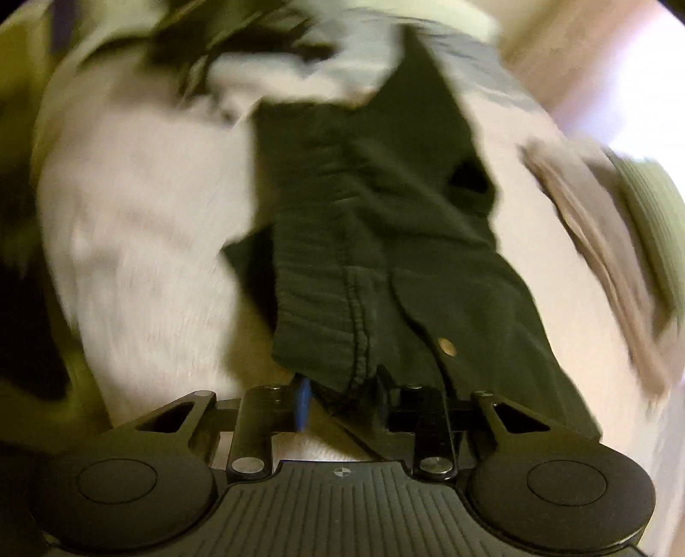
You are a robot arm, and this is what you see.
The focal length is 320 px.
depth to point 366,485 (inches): 2.1
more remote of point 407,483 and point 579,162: point 579,162
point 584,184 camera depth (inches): 21.5
